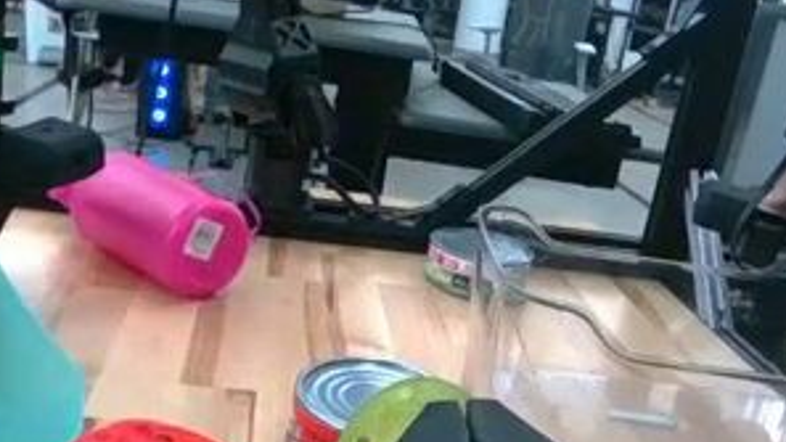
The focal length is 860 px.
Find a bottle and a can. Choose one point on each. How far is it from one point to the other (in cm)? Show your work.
Bottle: pixel (144, 210), depth ≈ 58.5 cm
Can: pixel (337, 382), depth ≈ 44.5 cm
Offset in the image plane ≈ 17.3 cm
Depth offset = 58.5 - 44.5 = 14.0 cm
Total distance = √(offset in the image plane² + depth offset²) = √(17.3² + 14.0²) = 22.3 cm
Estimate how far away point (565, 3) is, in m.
4.101
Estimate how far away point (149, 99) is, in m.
1.062
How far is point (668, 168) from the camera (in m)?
0.786
